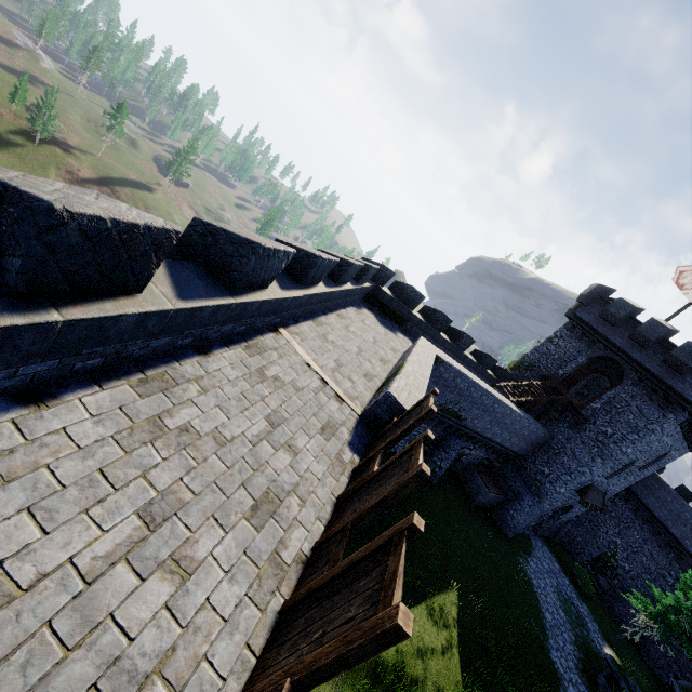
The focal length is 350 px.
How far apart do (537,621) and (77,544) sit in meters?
24.3

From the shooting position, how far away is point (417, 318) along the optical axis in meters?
19.3

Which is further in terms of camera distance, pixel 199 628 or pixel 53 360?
pixel 53 360

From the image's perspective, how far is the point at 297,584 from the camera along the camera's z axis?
4113 millimetres

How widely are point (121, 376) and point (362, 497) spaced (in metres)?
3.61

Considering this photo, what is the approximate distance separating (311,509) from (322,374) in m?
3.69

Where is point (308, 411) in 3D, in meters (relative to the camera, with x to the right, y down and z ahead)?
(-0.74, 1.30, 6.89)

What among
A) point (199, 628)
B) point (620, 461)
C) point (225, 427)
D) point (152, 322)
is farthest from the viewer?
point (620, 461)

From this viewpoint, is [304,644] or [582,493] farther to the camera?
[582,493]

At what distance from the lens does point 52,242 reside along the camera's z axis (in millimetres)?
2791

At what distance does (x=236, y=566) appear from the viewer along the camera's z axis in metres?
3.78

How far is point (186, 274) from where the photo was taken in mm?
5184

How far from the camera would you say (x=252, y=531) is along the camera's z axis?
13.8ft

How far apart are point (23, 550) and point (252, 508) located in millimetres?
2248

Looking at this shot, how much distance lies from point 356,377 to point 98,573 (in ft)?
24.2

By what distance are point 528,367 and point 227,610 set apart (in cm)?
3034

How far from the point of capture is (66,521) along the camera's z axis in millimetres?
3029

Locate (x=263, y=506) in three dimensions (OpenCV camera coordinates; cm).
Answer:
(-110, 213, 459)

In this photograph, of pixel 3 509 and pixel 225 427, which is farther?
pixel 225 427

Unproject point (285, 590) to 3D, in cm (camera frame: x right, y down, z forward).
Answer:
(-69, 283, 399)

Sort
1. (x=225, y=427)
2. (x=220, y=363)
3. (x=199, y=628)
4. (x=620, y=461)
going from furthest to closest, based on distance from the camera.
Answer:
(x=620, y=461) → (x=220, y=363) → (x=225, y=427) → (x=199, y=628)

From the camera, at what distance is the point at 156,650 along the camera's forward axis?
9.32 feet

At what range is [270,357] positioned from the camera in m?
7.34
